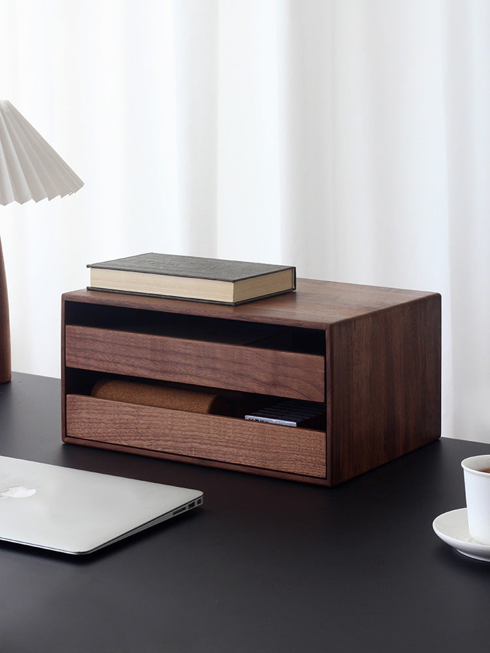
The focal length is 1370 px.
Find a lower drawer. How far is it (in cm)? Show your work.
Location: (196, 435)
Edge pixels: (67, 416), (324, 455)
Size in pixels = sqrt((324 - 67)**2 + (455 - 416)**2) = 260 px
Actual size ~ 29.6 cm
Distance from the camera = focal length * actual size / size in pixels = 1370 * 29.6 / 260 = 156.0 cm
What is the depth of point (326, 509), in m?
1.436
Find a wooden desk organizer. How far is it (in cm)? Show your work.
Location: (262, 366)
Edge pixels: (64, 371), (438, 379)
Size in pixels = sqrt((438 - 64)**2 + (379 - 371)**2) = 374 px
Actual size ~ 42.6 cm
Distance from the camera = focal length * actual size / size in pixels = 1370 * 42.6 / 374 = 156.0 cm
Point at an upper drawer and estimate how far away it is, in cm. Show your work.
Location: (196, 362)
Edge pixels: (65, 346), (323, 379)
Size in pixels = sqrt((323 - 65)**2 + (379 - 346)**2) = 260 px
Actual size ~ 29.5 cm
Distance from the camera = focal length * actual size / size in pixels = 1370 * 29.5 / 260 = 155.4 cm
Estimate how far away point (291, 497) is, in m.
1.466
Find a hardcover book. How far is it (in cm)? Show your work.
Location: (193, 277)
Edge pixels: (91, 273), (294, 281)
Size in pixels = sqrt((294 - 91)**2 + (281 - 273)**2) = 203 px
Actual size ~ 23.9 cm
Distance from the camera = focal length * actual size / size in pixels = 1370 * 23.9 / 203 = 161.3 cm
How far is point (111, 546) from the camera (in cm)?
135.4
